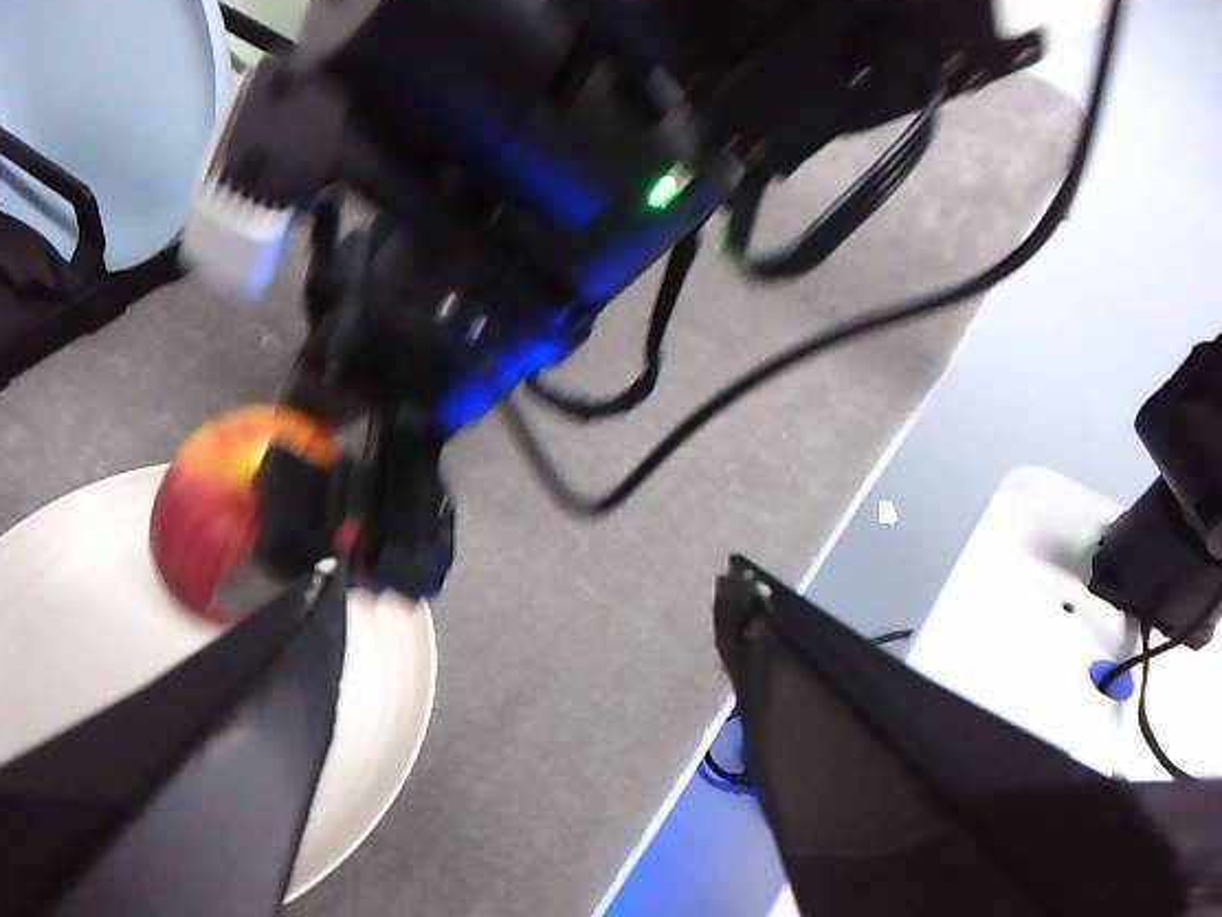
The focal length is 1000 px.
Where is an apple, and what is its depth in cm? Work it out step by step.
Pixel: (203, 526)
Endpoints: (170, 589), (287, 408)
Apparent size = √((287 − 170)² + (589 − 408)²) = 216 px
Physical size ≈ 6.0 cm
Distance = focal length × physical size / apparent size = 1000 × 6.0 / 216 = 27.8 cm
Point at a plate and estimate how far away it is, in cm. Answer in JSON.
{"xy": [62, 619], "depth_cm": 42.3}
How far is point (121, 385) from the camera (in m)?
0.515
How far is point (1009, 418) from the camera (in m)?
1.485
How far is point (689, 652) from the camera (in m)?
0.448
